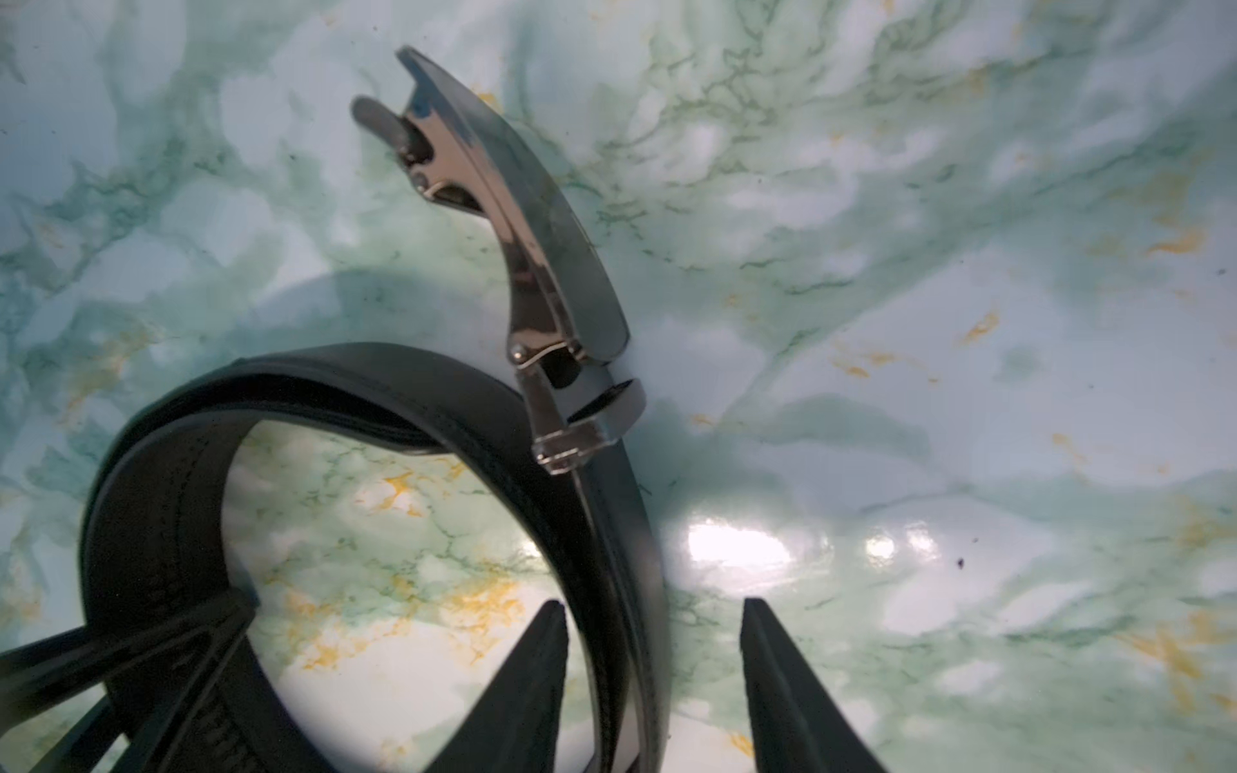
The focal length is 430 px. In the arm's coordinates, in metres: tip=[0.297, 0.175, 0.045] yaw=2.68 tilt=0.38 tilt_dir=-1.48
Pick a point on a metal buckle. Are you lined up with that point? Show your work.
Metal buckle: at (470, 165)
Where the gripper would land: (666, 540)
Gap right in the image ~ -0.036 m
Gap up in the image ~ 0.091 m
Image right, in the arm's axes = (cos(yaw), sin(yaw)) = (cos(2.68), sin(2.68)) = (-0.895, 0.445)
Image up, in the arm's axes = (-sin(yaw), cos(yaw)) = (-0.445, -0.895)
Move = gap right * image right + gap up * image up = -0.036 * (-0.895, 0.445) + 0.091 * (-0.445, -0.895) = (-0.008, -0.097) m
Target = tip + move = (0.297, 0.175) + (-0.008, -0.097) = (0.289, 0.078) m
Distance to move = sqrt((-0.008)**2 + (-0.097)**2) = 0.097 m
Lined up (within 0.02 m)? 0.097 >= 0.02, so no
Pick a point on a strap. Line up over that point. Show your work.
Strap: at (401, 398)
Where the gripper would land: (666, 540)
Gap right in the image ~ -0.063 m
Gap up in the image ~ 0.044 m
Image right, in the arm's axes = (cos(yaw), sin(yaw)) = (cos(2.68), sin(2.68)) = (-0.895, 0.445)
Image up, in the arm's axes = (-sin(yaw), cos(yaw)) = (-0.445, -0.895)
Move = gap right * image right + gap up * image up = -0.063 * (-0.895, 0.445) + 0.044 * (-0.445, -0.895) = (0.037, -0.067) m
Target = tip + move = (0.297, 0.175) + (0.037, -0.067) = (0.334, 0.108) m
Distance to move = sqrt(0.037**2 + (-0.067)**2) = 0.077 m
Lined up to begin with (within 0.02 m)? 0.077 >= 0.02, so no
